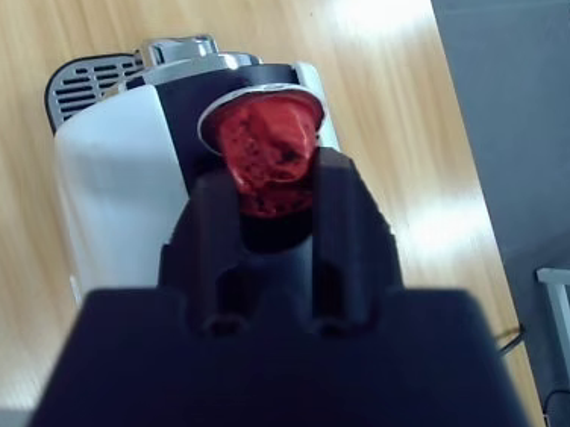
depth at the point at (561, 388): 176.0 centimeters.
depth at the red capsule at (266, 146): 11.1 centimeters.
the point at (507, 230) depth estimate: 167.0 centimeters.
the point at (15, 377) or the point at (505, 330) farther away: The point at (505, 330).
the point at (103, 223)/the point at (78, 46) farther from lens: The point at (78, 46).
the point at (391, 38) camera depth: 46.0 centimeters.
